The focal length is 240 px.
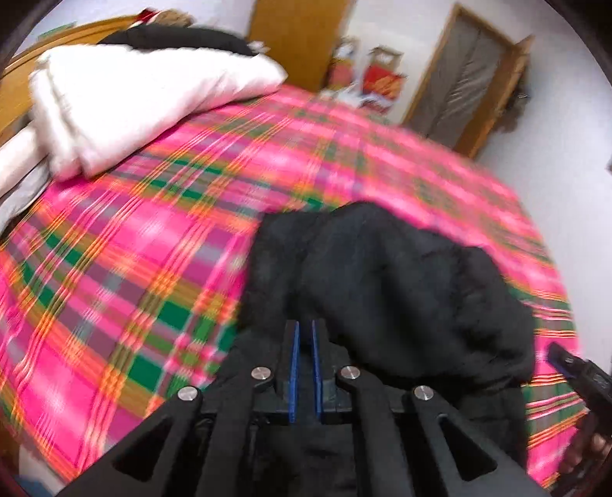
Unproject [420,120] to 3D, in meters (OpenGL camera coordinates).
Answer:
(1.396, 1.597, -2.380)

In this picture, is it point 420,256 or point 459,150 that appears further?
point 459,150

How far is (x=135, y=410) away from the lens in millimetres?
150

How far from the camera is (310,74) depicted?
1.747 m

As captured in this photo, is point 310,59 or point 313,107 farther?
point 310,59

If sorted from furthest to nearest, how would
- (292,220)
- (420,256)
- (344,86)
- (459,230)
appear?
(344,86) > (459,230) > (292,220) > (420,256)

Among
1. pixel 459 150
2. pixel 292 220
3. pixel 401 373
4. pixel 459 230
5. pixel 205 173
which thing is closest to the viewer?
pixel 401 373

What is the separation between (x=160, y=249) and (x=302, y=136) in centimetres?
48.5

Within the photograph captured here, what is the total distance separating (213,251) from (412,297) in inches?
9.84

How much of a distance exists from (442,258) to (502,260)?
1.654 feet

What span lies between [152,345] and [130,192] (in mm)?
277

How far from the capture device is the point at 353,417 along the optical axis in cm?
5.9

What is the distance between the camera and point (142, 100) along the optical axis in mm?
346

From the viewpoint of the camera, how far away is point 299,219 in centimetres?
28.8

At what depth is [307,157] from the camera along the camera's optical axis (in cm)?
52.4

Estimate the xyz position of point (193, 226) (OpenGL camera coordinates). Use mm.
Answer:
(-165, 34, -321)

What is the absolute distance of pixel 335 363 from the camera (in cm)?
8.1

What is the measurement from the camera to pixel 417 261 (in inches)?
7.82

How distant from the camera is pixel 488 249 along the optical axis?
19.94 inches

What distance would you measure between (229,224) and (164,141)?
32.6cm

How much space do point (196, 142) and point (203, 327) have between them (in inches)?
16.79

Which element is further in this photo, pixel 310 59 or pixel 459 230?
pixel 310 59

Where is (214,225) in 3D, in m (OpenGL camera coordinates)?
(-0.134, 0.035, -0.332)
